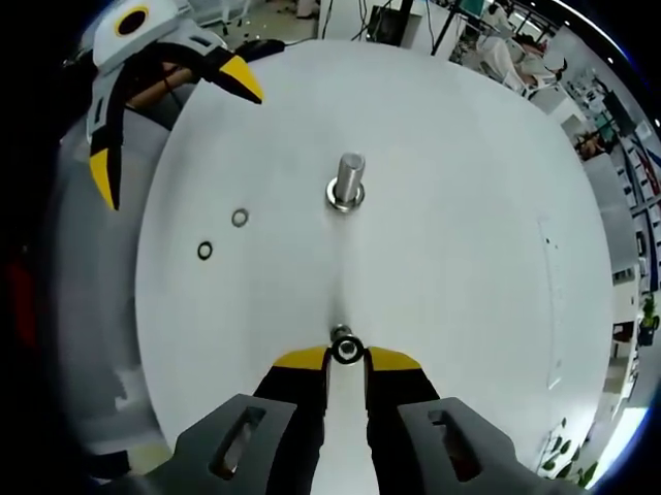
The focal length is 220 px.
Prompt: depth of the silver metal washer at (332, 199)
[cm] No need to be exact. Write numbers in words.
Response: nineteen centimetres

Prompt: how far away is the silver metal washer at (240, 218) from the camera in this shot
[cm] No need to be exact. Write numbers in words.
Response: twenty centimetres

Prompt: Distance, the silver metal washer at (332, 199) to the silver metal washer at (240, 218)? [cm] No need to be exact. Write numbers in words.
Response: nine centimetres

